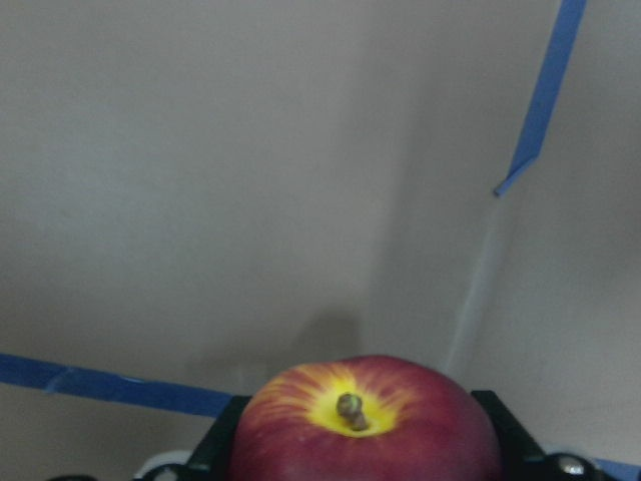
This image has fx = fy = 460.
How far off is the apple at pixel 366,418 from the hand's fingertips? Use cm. 3.3 centimeters.
